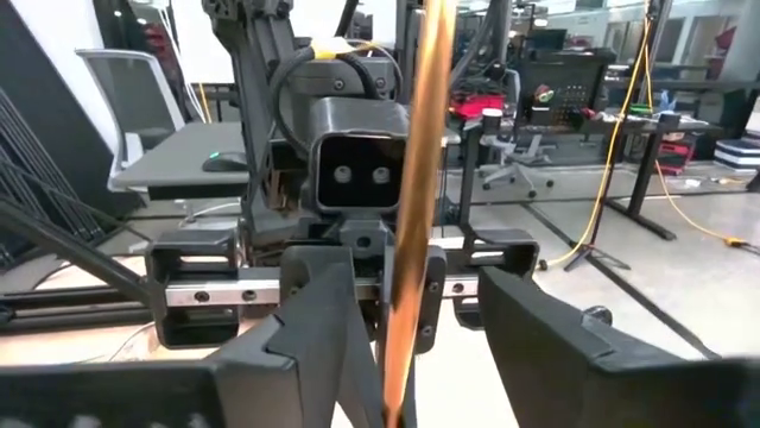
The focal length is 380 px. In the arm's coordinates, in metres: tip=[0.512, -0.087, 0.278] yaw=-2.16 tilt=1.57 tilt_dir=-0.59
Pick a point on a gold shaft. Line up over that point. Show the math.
Gold shaft: pixel (436, 33)
Spot straight below the gripper: (424, 278)
Gap right in the picture: about -0.002 m
Gap up in the picture: about -0.002 m
Picture right, in the arm's axes = (cos(yaw), sin(yaw)) = (cos(-2.16), sin(-2.16)) = (-0.556, -0.831)
Picture up, in the arm's axes = (-sin(yaw), cos(yaw)) = (0.831, -0.556)
Move = gap right * picture right + gap up * picture up = -0.002 * (-0.556, -0.831) + (-0.002) * (0.831, -0.556) = (-0.001, 0.003) m
Target = tip + move = (0.512, -0.087) + (-0.001, 0.003) = (0.511, -0.084) m
Length of the move = sqrt((-0.001)^2 + 0.003^2) = 0.003 m
Lined up before moving (within 0.02 m)? 0.003 < 0.02, so yes
